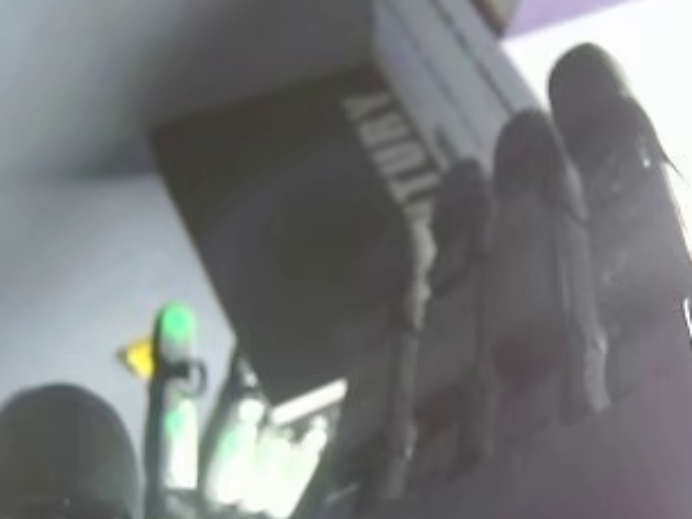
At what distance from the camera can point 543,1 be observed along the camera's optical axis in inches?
10.68

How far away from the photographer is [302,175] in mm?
381

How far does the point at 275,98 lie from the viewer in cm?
40.2

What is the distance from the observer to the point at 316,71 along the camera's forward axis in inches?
15.86

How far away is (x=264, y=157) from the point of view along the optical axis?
1.261 ft

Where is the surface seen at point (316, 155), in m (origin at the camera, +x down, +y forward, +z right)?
(-0.052, 0.387, -0.014)

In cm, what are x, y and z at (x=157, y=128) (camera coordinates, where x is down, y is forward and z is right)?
(-6.4, 38.7, -9.2)

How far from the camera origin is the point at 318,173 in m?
0.381

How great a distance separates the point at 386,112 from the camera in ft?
1.326

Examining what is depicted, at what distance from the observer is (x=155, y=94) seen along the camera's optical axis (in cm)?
36.9

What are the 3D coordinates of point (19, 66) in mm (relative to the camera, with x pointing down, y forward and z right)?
(-78, 327, -133)

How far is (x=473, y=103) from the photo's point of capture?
322 mm
